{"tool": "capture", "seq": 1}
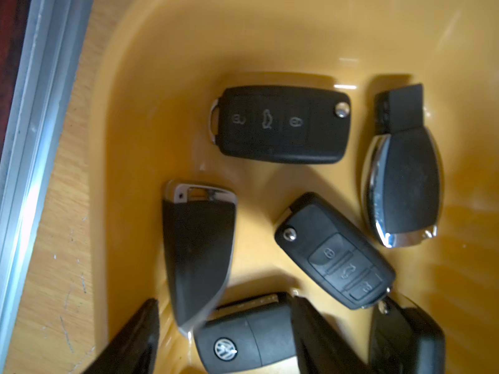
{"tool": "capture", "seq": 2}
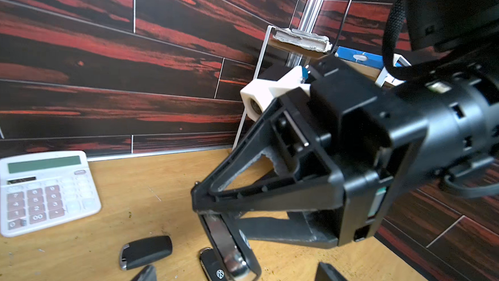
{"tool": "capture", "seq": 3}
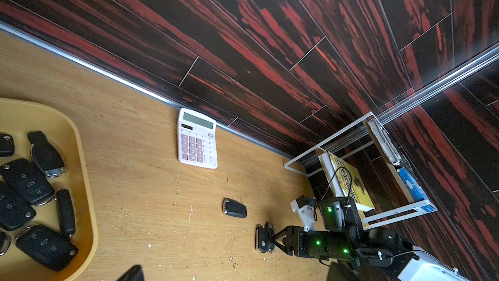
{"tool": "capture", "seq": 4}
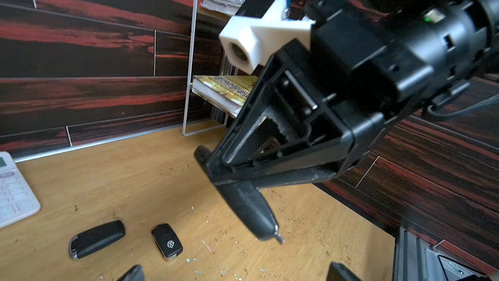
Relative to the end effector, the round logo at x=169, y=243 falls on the left.
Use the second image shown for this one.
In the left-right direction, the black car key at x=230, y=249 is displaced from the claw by 0.002 m left.
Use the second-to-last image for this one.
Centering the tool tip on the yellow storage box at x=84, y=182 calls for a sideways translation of 0.222 m left.
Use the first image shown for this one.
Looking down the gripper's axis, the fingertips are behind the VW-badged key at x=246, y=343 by 0.008 m.
